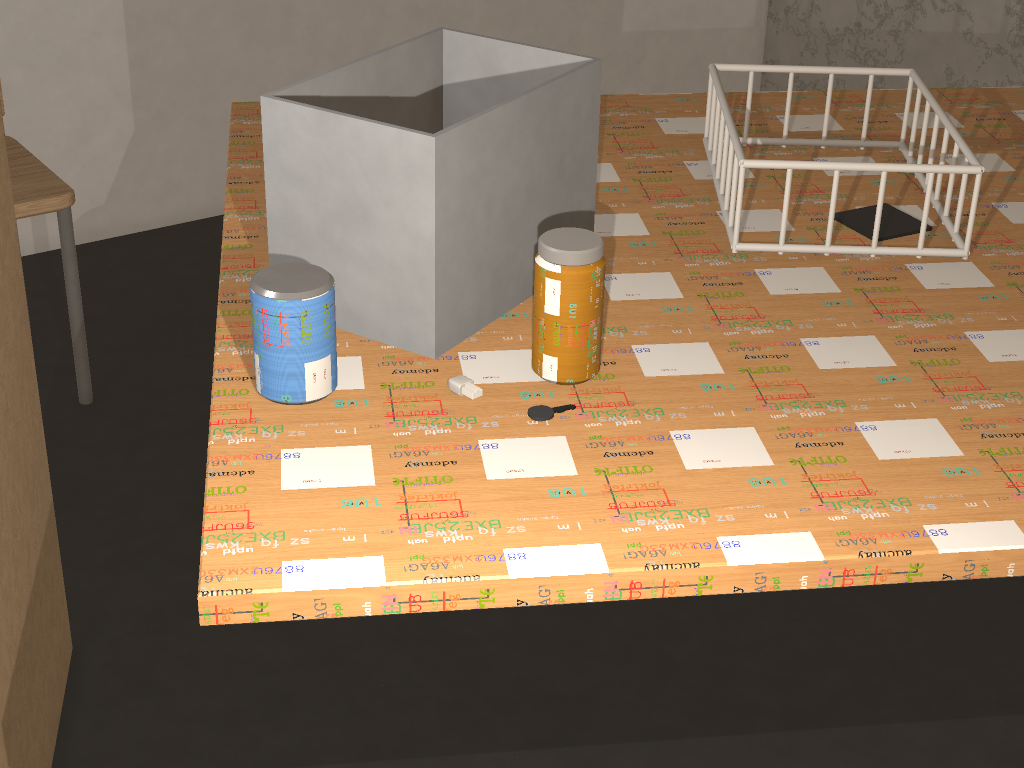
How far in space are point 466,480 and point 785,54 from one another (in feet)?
13.017

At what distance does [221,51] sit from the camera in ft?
13.232

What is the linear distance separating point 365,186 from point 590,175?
303mm

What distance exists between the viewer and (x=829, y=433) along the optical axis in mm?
1400

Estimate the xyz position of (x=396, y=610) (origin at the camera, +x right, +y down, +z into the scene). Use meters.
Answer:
(-0.087, 0.170, 1.197)

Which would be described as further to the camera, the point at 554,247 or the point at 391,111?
the point at 391,111

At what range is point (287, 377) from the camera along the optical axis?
1406 mm

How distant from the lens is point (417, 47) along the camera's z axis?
1685 mm

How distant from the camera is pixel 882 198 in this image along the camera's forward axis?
5.638 feet

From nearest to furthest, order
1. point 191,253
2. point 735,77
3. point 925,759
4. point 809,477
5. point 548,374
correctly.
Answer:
point 809,477, point 548,374, point 925,759, point 191,253, point 735,77

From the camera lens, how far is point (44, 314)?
3664 millimetres

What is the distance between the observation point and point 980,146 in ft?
6.835

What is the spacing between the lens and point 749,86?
202.7 cm

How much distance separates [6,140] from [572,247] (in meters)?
2.266

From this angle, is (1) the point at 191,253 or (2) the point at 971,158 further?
(1) the point at 191,253

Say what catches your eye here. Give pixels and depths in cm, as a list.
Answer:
- can (294,333): 138.6 cm
- key (547,411): 141.6 cm

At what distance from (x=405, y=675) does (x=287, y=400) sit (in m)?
1.202

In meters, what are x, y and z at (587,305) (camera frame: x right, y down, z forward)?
(0.068, -0.070, 1.429)
